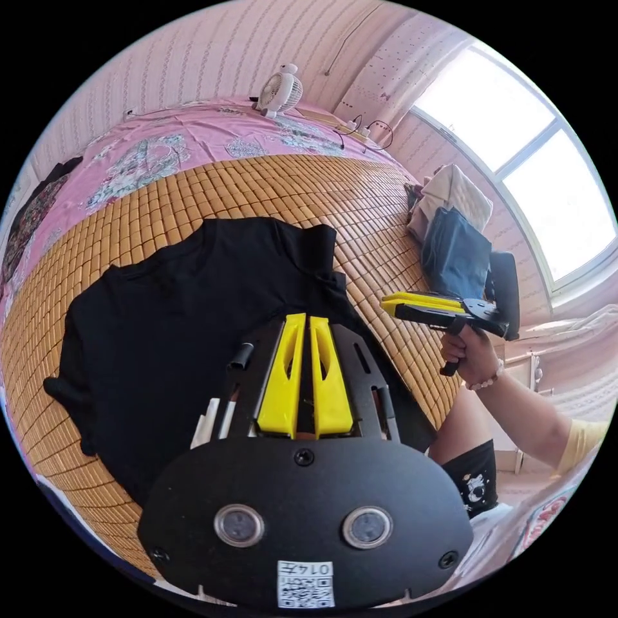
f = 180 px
Depth to the spot at pixel x=283, y=268, please. Round it. Answer: 31 centimetres
Depth to the spot at pixel x=353, y=234, please. Round it. Answer: 40 centimetres
Depth to the spot at pixel x=336, y=280, please. Round it. Answer: 33 centimetres
Depth to the spot at pixel x=193, y=365, please. Round it. Answer: 21 centimetres
